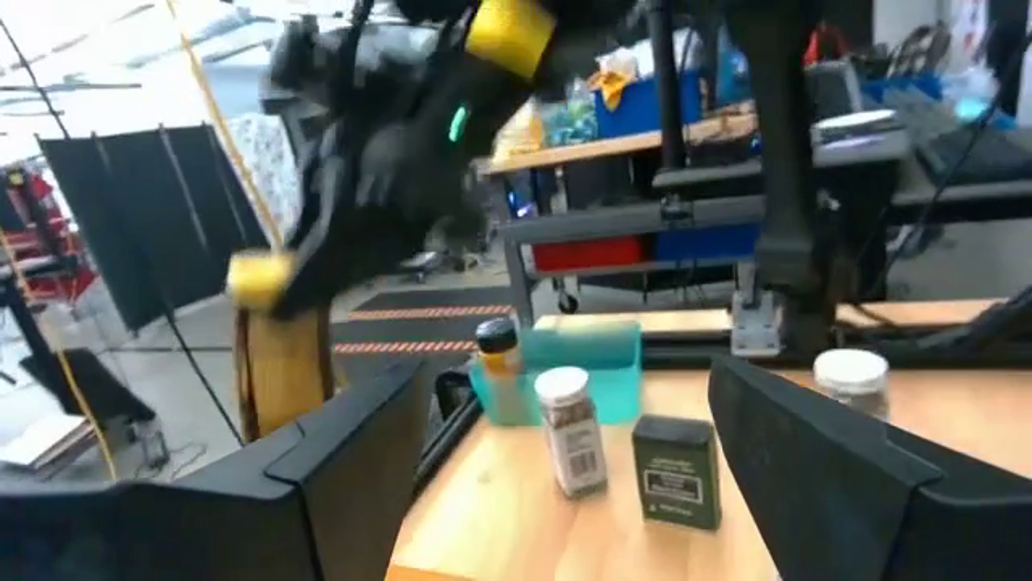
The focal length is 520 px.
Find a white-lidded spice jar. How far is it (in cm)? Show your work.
Position in the image: (560, 386)
Edges: (558, 369), (585, 492)
Span in pixels = √((585 − 558)² + (492 − 369)²) = 126 px
Actual span ≈ 11.0 cm
Distance = focal length × actual span / span in pixels = 520 × 11.0 / 126 = 45.4 cm
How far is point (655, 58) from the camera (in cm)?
110.6
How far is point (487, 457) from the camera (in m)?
0.540
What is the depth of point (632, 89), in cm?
205.6
